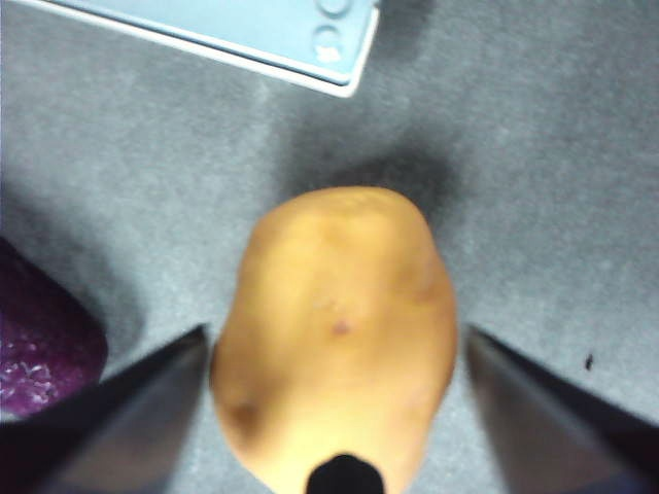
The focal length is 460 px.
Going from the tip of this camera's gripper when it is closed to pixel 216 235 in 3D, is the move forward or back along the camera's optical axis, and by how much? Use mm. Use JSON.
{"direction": "forward", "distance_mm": 31}

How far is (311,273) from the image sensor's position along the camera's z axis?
11.0cm

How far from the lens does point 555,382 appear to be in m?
0.098

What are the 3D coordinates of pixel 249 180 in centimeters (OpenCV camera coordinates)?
(-3.0, -2.2, 16.0)

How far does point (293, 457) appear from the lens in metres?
0.111

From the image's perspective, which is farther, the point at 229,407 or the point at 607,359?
the point at 607,359

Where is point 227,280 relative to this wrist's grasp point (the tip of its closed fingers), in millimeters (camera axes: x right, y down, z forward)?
(-40, -13, 33)

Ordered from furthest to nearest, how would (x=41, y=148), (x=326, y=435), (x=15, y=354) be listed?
(x=41, y=148) → (x=15, y=354) → (x=326, y=435)

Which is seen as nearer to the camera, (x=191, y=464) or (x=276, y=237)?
(x=276, y=237)

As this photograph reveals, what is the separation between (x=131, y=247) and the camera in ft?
0.550

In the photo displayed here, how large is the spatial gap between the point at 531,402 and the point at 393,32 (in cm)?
11.5

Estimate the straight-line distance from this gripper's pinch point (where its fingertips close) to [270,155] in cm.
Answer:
6.6

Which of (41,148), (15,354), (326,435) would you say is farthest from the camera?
(41,148)

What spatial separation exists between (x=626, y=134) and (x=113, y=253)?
17.7 centimetres

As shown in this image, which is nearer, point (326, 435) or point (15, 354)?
point (326, 435)

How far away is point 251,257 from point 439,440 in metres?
0.101

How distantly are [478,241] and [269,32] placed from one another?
0.091 m

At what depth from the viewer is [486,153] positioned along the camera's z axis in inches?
5.93

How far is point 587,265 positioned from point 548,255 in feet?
0.042

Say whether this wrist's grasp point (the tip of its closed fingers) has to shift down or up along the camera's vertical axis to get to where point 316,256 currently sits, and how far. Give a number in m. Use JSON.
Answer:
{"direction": "up", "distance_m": 0.023}

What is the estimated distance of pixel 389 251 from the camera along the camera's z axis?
0.111 metres

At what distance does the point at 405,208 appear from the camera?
0.119 metres

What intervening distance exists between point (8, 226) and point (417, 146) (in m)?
0.150

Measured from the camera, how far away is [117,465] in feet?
0.275

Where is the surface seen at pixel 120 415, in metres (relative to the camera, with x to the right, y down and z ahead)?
(-0.039, 0.031, 0.084)

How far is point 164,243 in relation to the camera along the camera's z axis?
167 mm

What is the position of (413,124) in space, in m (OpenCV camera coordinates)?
(0.025, -0.040, 0.151)
